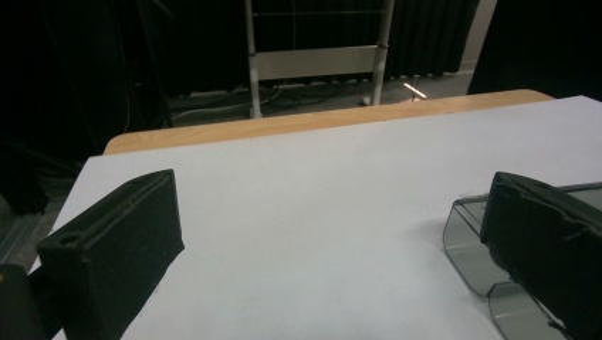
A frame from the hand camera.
A string stretched from the spot at pixel (484, 97) to the spot at pixel (338, 53) would measure 123.6 cm.
A string stretched from the spot at pixel (327, 319) to the spot at pixel (205, 84) would measure 209.1 cm.
A string stretched from the spot at pixel (379, 319) to the spot at pixel (330, 319) would measure 3.4 cm.
The camera is separated from the spot at pixel (484, 97) by 59.4 cm.
Of the spot at pixel (330, 319) and the spot at pixel (338, 53), the one sitting further away is the spot at pixel (338, 53).
From the viewpoint of this photo, the spot at pixel (379, 319) is 20.8 cm away.
